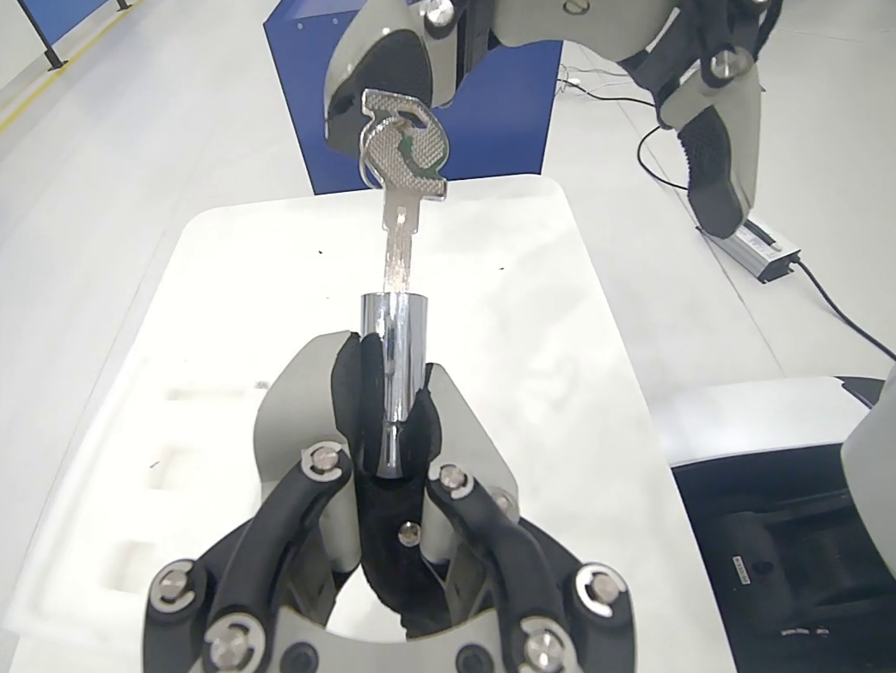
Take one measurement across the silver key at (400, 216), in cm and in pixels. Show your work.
True span ≈ 5.5 cm
Edges: (396, 290), (407, 96)
Span in pixels = sqrt((407 - 396)^2 + (290 - 96)^2) = 194 px
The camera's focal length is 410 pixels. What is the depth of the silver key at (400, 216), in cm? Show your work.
Distance = focal length * true span / span in pixels = 410 * 5.5 / 194 = 11.6 cm
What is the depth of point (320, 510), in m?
0.081
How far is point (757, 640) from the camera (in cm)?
55.0
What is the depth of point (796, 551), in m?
0.574
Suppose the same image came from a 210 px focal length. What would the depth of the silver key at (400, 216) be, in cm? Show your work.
Distance = focal length * true span / span in pixels = 210 * 5.5 / 194 = 6.0 cm
